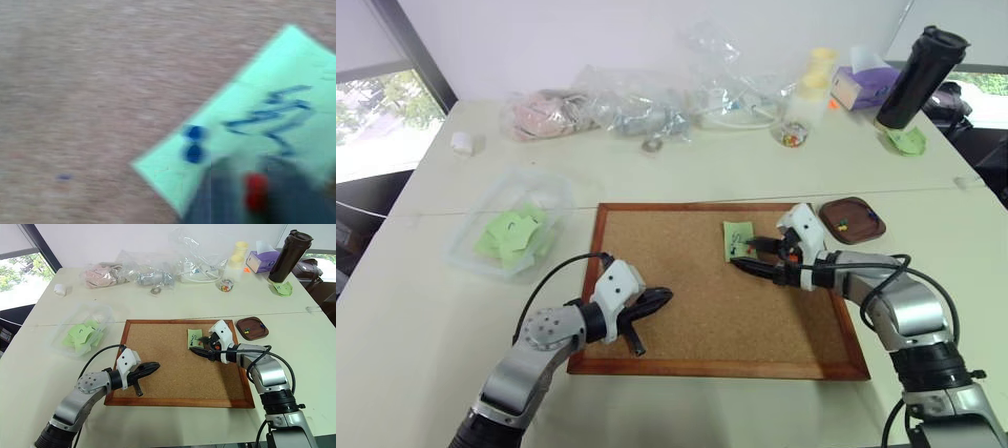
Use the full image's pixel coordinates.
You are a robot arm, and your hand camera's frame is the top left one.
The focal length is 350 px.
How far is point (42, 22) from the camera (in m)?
0.180
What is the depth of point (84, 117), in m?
0.136
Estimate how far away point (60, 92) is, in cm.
14.7
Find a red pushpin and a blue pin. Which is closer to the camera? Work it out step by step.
Red pushpin: pixel (256, 192), depth ≈ 9.0 cm
Blue pin: pixel (194, 144), depth ≈ 11.6 cm
Depths: 9.0 < 11.6
Closer to the camera: red pushpin
